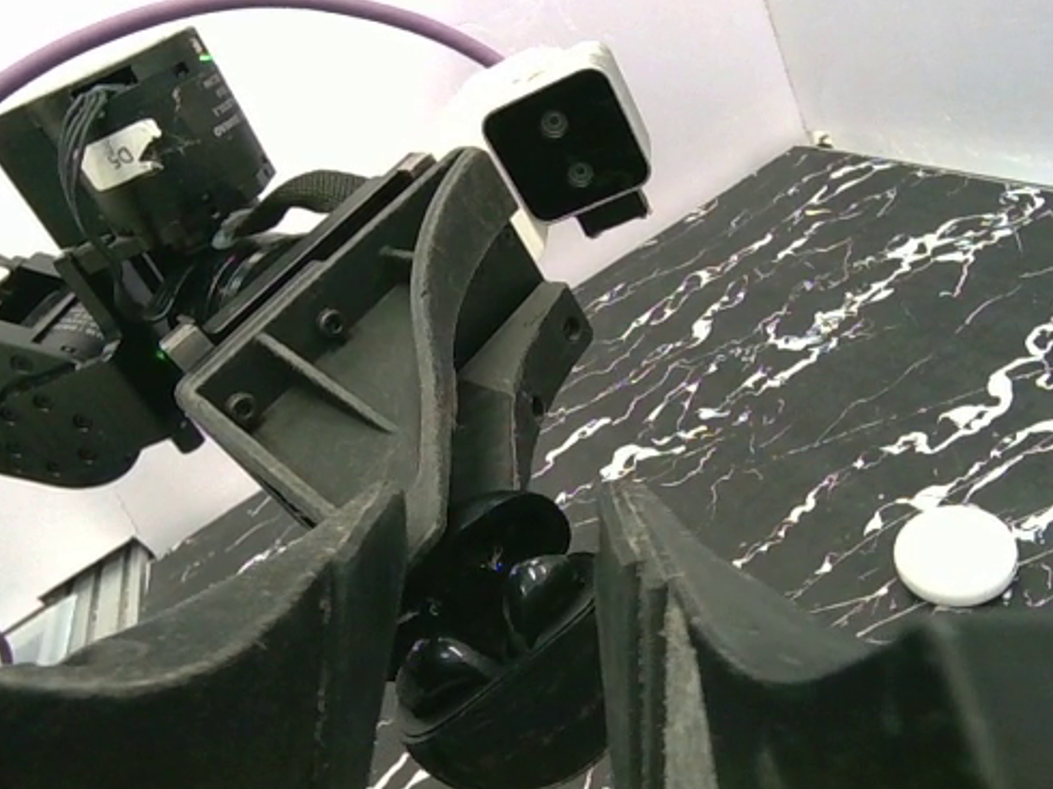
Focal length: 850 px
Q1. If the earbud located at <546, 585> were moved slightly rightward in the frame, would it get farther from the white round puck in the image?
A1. no

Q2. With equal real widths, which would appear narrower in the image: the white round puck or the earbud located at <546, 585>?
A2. the white round puck

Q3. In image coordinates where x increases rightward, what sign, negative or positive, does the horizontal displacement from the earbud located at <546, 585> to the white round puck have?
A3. positive

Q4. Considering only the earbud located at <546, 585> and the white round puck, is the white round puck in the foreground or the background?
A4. the background

